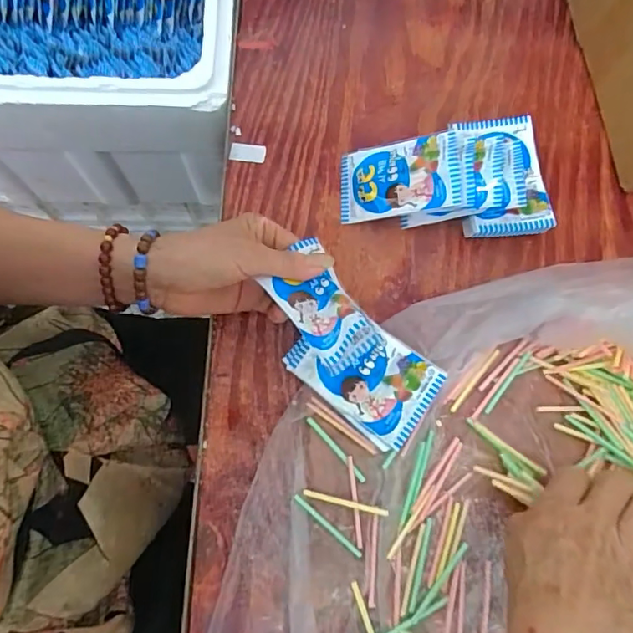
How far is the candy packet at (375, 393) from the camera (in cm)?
40.5
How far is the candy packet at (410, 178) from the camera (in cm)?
44.3
